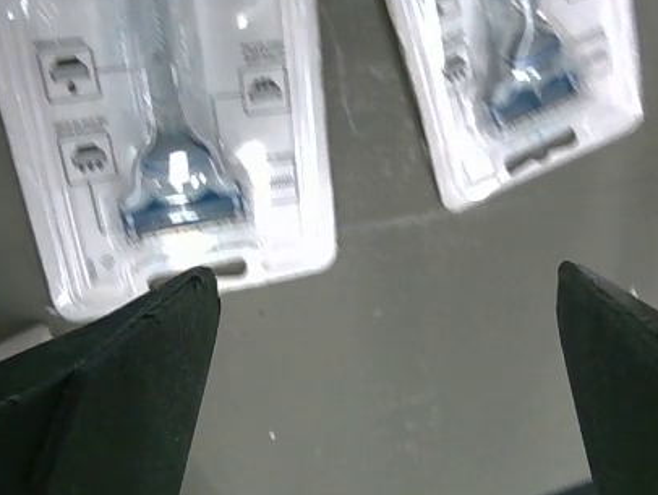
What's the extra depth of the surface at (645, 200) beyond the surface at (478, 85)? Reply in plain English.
Compared with the surface at (478, 85), the surface at (645, 200) is farther from the lens by 53 mm.

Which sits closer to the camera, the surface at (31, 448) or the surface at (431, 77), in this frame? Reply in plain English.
Between the surface at (431, 77) and the surface at (31, 448), the nearer to the camera turns out to be the surface at (31, 448).

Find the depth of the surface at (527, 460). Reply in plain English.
The camera sees the surface at (527, 460) at a depth of 344 mm.

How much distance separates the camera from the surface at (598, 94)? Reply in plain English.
As far as I can tell, the surface at (598, 94) is 261 mm from the camera.

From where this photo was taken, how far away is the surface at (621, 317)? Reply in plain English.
The surface at (621, 317) appears at a camera distance of 105 mm.

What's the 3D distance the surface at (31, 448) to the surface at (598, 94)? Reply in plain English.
The surface at (31, 448) and the surface at (598, 94) sit about 253 mm from each other.

